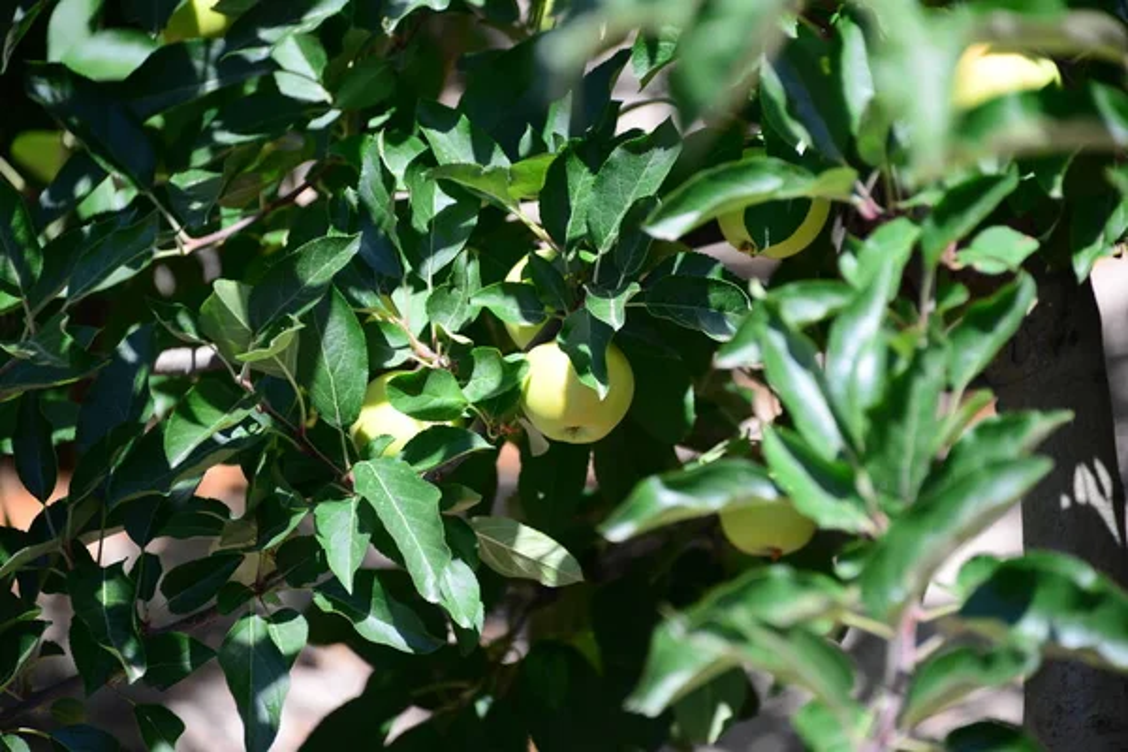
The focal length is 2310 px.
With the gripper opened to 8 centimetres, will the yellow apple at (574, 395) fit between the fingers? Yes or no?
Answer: yes
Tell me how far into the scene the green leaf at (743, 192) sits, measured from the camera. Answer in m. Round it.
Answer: 1.11 metres
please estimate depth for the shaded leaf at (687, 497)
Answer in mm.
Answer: 1057 millimetres
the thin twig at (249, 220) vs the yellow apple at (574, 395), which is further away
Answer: the thin twig
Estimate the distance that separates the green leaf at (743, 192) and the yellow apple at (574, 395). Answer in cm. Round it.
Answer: 27 centimetres
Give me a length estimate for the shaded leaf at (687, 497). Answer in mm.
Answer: 79 millimetres
